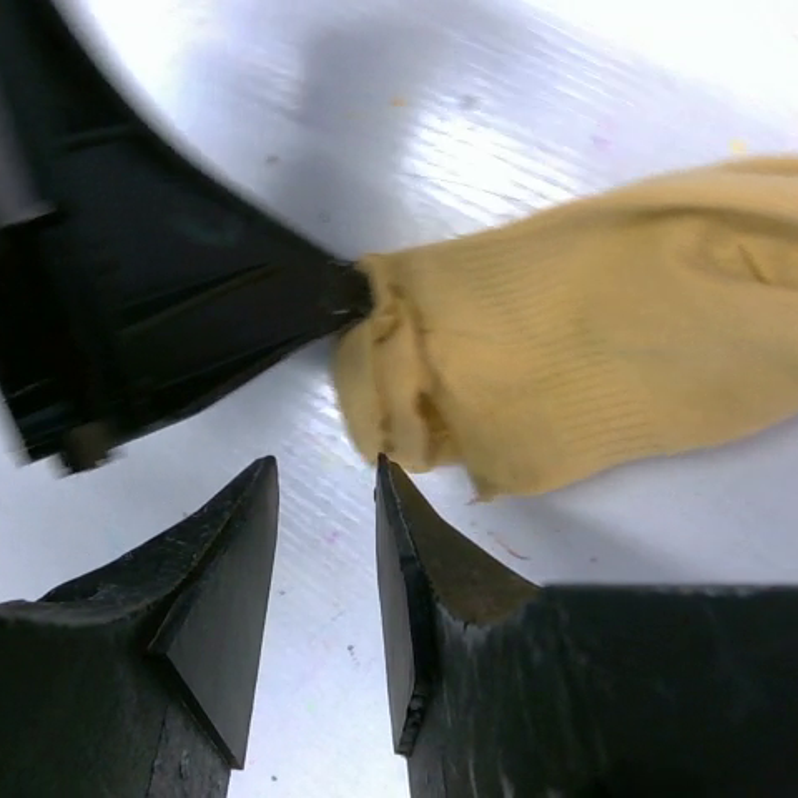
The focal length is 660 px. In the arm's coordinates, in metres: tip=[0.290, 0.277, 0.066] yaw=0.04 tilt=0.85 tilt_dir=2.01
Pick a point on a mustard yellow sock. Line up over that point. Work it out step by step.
Mustard yellow sock: pixel (669, 315)
Spot straight below the gripper: (397, 442)
Error right in the picture ~ 0.071 m
Error up in the picture ~ 0.037 m
Picture right, in the arm's axes = (cos(yaw), sin(yaw)) = (cos(0.04), sin(0.04)) = (0.999, 0.040)
Picture up, in the arm's axes = (-sin(yaw), cos(yaw)) = (-0.040, 0.999)
Move = error right * picture right + error up * picture up = 0.071 * (0.999, 0.040) + 0.037 * (-0.040, 0.999) = (0.069, 0.040) m
Goal = tip + move = (0.290, 0.277) + (0.069, 0.040) = (0.359, 0.317) m
Length of the move = sqrt(0.069**2 + 0.040**2) = 0.080 m
Lined up to begin with (within 0.02 m)? 0.080 >= 0.02, so no
